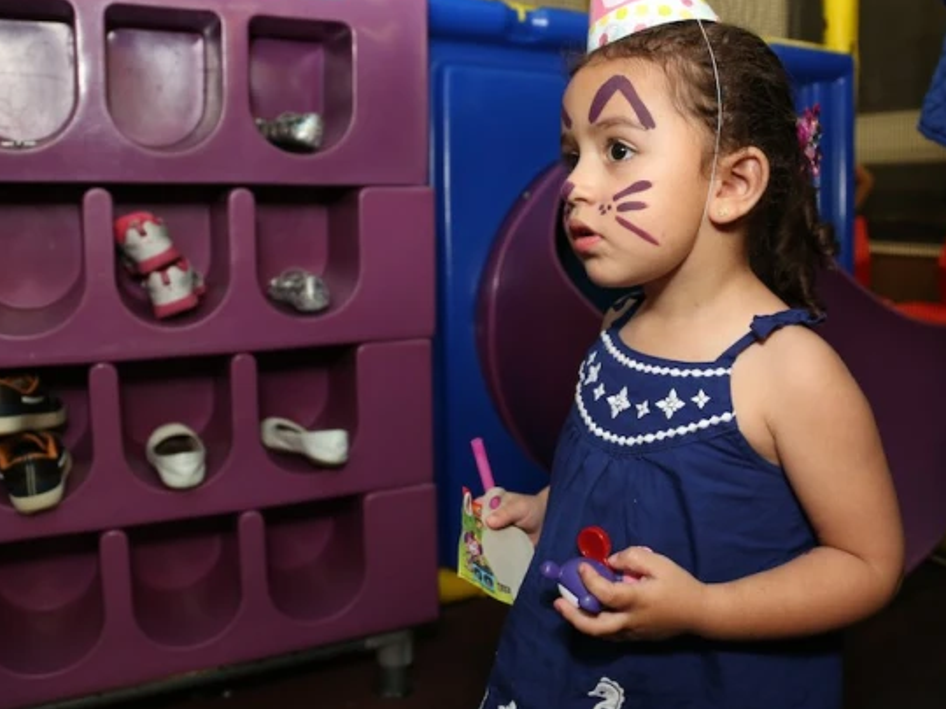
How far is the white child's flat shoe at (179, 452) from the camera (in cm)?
116.5
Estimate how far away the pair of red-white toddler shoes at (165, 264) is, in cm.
115.2
